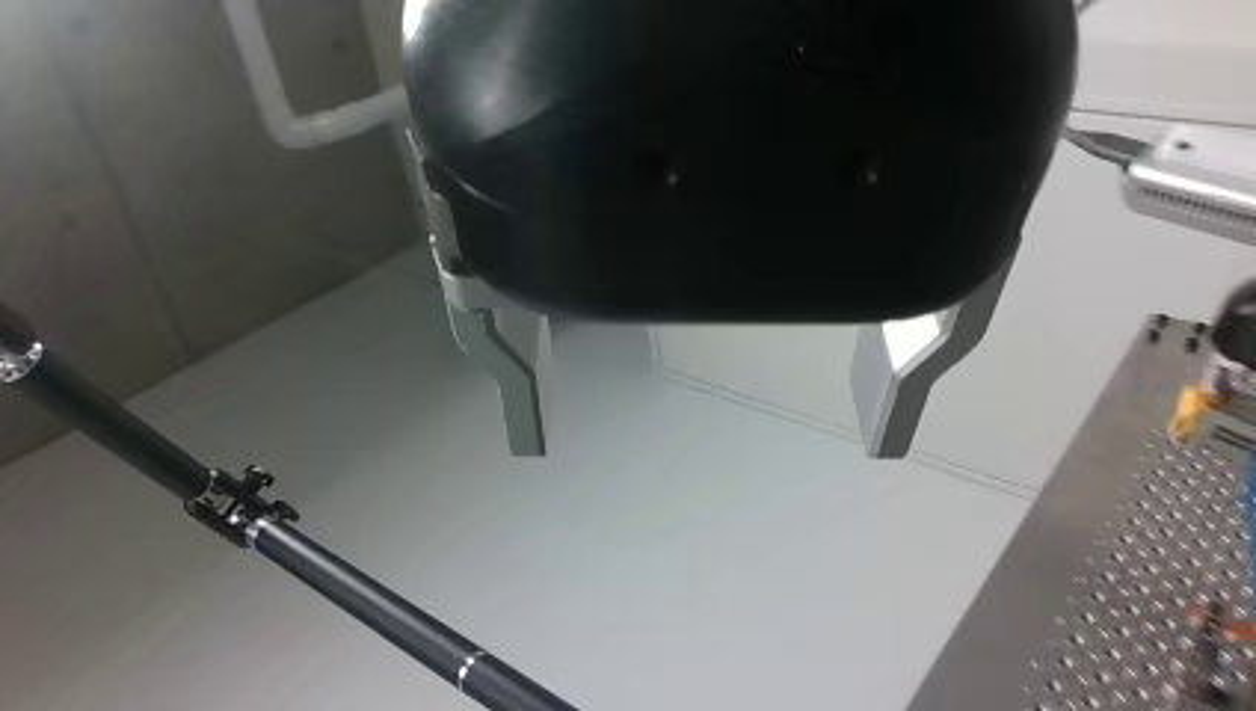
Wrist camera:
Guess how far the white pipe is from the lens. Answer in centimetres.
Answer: around 184.3 centimetres
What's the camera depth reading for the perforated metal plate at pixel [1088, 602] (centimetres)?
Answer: around 56.0 centimetres
